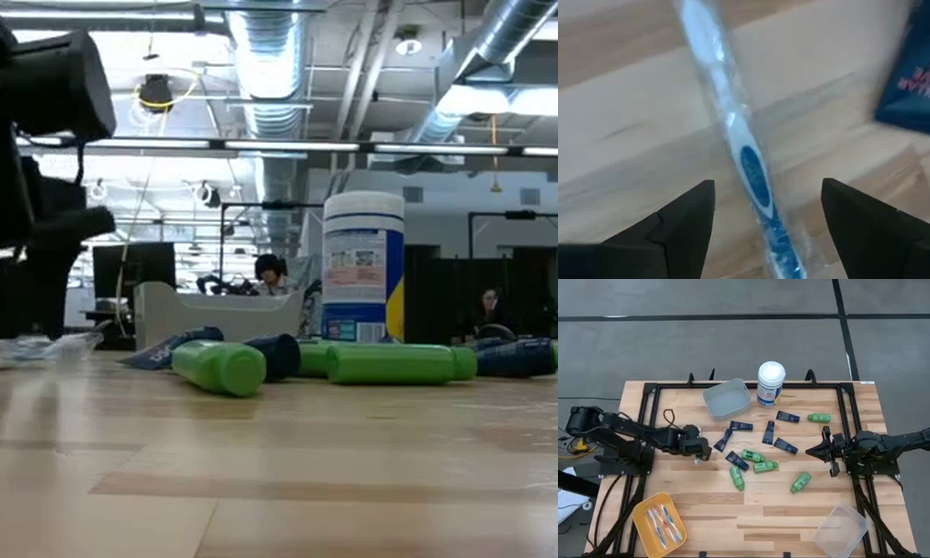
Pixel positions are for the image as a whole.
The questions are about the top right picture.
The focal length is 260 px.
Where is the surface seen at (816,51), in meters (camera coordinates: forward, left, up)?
(0.139, -0.040, 0.048)

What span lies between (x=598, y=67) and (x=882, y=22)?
15.5cm

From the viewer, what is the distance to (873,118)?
0.139m

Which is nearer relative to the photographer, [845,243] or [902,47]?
[845,243]

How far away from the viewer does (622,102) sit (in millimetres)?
131

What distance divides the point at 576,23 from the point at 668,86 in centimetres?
5.6

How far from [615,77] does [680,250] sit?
102 mm

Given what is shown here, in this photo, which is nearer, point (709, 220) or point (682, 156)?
point (709, 220)

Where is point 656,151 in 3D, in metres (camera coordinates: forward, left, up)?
(0.131, 0.044, -0.006)

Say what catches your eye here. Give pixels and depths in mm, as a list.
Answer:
- light-blue-and-white toothbrush [746,150]: 133 mm

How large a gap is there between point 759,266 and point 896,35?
5.80 inches

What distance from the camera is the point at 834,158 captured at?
5.40 inches

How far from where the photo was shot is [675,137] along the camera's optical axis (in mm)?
132

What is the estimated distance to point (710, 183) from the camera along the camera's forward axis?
0.331ft

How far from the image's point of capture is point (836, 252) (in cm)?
13.5

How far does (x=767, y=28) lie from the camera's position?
138mm

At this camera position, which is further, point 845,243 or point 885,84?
point 885,84

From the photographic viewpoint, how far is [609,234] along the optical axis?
12.7cm
